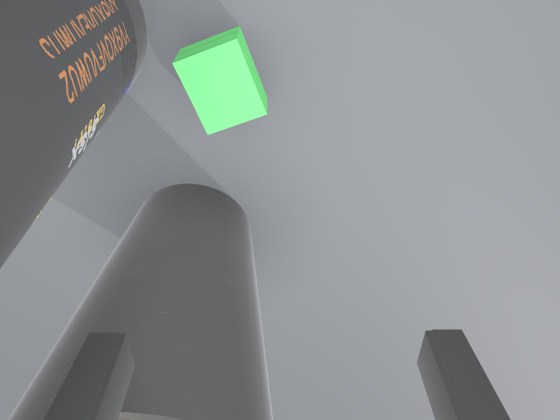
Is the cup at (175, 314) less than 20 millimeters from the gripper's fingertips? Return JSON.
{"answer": false}
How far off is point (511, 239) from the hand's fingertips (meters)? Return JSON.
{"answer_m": 0.165}
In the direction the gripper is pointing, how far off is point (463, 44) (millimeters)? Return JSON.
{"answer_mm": 103}
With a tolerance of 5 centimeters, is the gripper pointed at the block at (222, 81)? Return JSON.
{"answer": true}
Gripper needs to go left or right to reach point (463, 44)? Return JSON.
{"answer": "right"}
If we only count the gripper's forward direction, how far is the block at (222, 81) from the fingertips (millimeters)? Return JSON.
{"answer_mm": 85}
